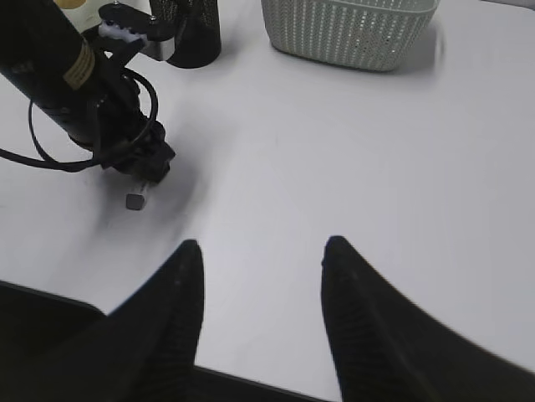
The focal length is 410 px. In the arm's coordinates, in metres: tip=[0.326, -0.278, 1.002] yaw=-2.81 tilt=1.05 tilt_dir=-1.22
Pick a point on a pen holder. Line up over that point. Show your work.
Pen holder: pixel (191, 34)
Where the gripper would land: (271, 396)
Offset right in the image: about -0.080 m
Offset up in the image: about 0.358 m
Image right, in the arm's axes = (cos(yaw), sin(yaw)) = (cos(-2.81), sin(-2.81)) = (-0.946, -0.326)
Image up, in the arm's axes = (-sin(yaw), cos(yaw)) = (0.326, -0.946)
Move = offset right * image right + offset up * image up = -0.080 * (-0.946, -0.326) + 0.358 * (0.326, -0.946) = (0.192, -0.313) m
Goal = tip + move = (0.326, -0.278) + (0.192, -0.313) = (0.518, -0.591) m
Distance to move = sqrt(0.192^2 + (-0.313)^2) = 0.367 m
Lined up already (within 0.02 m)? 0.367 >= 0.02, so no
